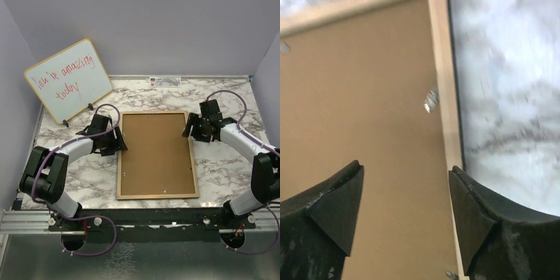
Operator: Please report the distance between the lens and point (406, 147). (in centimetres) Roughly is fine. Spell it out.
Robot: Twenty-four centimetres
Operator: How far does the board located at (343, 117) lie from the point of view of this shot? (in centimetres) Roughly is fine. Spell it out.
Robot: Twenty-six centimetres
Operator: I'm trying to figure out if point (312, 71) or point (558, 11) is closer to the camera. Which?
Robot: Point (558, 11)
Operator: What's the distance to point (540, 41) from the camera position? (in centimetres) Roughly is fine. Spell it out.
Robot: Nineteen centimetres
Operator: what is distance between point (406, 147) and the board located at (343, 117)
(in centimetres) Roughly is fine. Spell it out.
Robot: Eight centimetres
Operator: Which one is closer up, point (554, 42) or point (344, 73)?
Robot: Point (554, 42)
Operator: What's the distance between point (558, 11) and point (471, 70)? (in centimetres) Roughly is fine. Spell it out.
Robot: Eight centimetres
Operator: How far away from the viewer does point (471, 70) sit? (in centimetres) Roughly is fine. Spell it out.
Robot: Twenty-one centimetres
